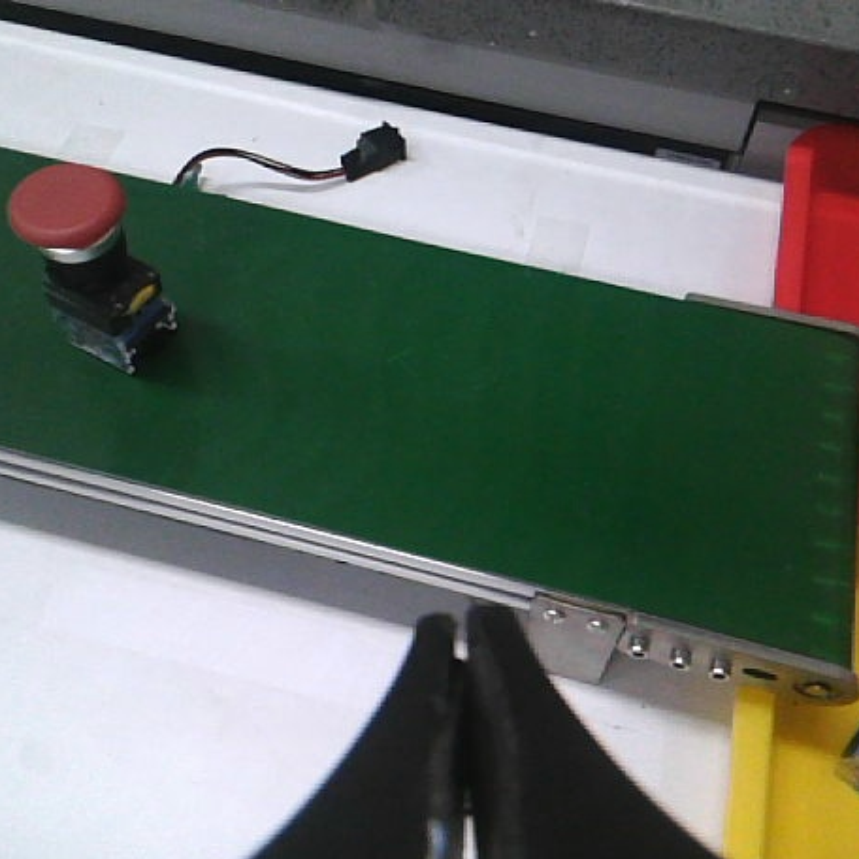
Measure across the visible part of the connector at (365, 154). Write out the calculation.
True size ≈ 3.9 cm
Endpoints: (343, 166), (401, 137)
Size in pixels = √((401 - 343)² + (166 - 137)²) = 65 px
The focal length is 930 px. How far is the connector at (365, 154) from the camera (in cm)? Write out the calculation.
Depth = focal length × true size / size in pixels = 930 × 3.9 / 65 = 55.8 cm
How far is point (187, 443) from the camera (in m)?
0.35
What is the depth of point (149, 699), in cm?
37.0
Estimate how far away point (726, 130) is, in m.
0.54
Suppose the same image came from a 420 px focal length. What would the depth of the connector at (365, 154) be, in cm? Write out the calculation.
Depth = focal length × true size / size in pixels = 420 × 3.9 / 65 = 25.2 cm
